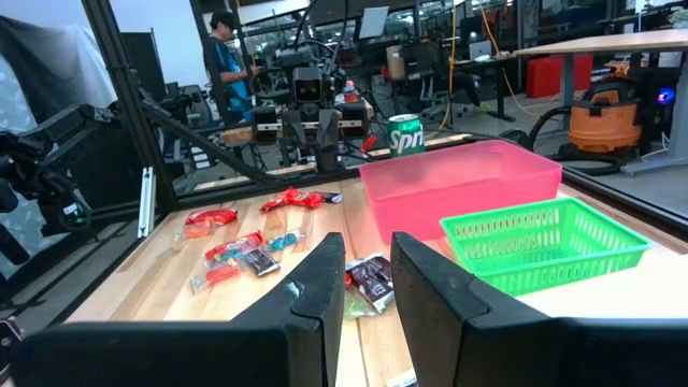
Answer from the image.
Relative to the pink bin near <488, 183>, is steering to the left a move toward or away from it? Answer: away from
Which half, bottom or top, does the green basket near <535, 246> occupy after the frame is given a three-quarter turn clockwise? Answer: top
